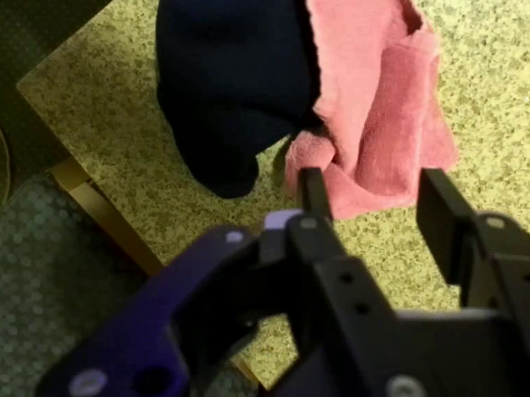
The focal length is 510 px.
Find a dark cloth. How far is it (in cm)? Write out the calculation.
Position in the image: (238, 84)
Opposite edges: (157, 24), (316, 61)
Size in pixels = sqrt((316 - 157)^2 + (61 - 24)^2) = 163 px
Physical size ≈ 11.2 cm
Depth = focal length * physical size / size in pixels = 510 * 11.2 / 163 = 35.0 cm
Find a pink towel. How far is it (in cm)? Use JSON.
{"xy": [382, 139], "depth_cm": 36.7}
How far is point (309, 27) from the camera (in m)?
0.34
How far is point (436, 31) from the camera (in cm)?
39.7
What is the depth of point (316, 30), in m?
0.34
